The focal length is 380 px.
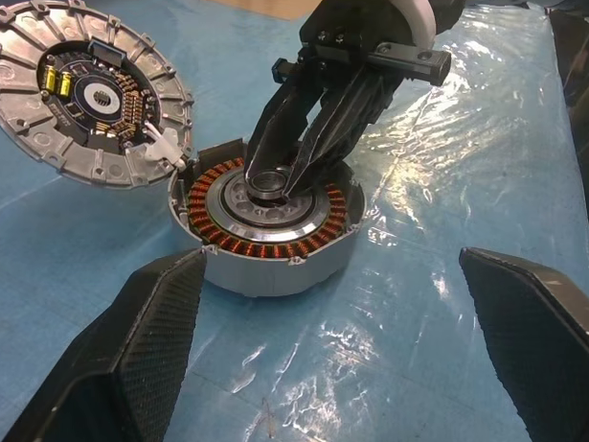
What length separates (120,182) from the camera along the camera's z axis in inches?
6.29

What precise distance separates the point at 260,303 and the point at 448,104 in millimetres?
296

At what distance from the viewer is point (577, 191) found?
276 mm

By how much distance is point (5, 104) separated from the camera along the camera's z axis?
0.449 feet

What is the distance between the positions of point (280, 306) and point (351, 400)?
51mm

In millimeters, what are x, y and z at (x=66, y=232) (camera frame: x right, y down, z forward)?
(-120, 6, 195)

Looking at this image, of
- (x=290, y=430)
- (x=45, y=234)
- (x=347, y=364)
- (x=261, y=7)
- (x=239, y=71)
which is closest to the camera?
(x=290, y=430)

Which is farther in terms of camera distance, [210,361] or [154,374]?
[210,361]

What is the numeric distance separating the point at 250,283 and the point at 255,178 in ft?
0.177

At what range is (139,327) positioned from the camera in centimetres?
6.5

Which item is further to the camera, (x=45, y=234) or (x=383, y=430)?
(x=45, y=234)

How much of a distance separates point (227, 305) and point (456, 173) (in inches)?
7.74

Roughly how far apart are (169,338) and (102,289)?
114 mm

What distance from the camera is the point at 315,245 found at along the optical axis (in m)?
0.163

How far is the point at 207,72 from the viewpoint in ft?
1.212

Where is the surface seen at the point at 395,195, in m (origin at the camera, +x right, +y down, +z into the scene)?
(0.066, -0.017, 0.246)

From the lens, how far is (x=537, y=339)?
2.71 inches

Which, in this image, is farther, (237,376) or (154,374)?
(237,376)

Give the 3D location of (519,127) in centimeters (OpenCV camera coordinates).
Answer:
(20.9, -8.6, 34.6)

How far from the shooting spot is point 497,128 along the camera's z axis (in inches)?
13.35

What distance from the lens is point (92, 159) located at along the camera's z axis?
155mm

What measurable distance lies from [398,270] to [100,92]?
6.68 inches

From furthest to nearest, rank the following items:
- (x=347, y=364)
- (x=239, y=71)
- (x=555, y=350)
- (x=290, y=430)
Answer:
(x=239, y=71)
(x=347, y=364)
(x=290, y=430)
(x=555, y=350)
